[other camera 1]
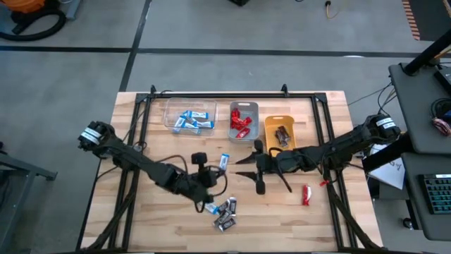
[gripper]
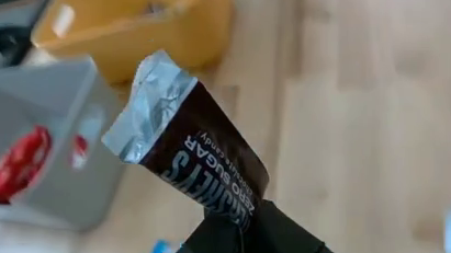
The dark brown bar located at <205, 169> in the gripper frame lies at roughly 84 millimeters from the camera.
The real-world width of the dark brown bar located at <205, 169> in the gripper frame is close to 23 millimeters.
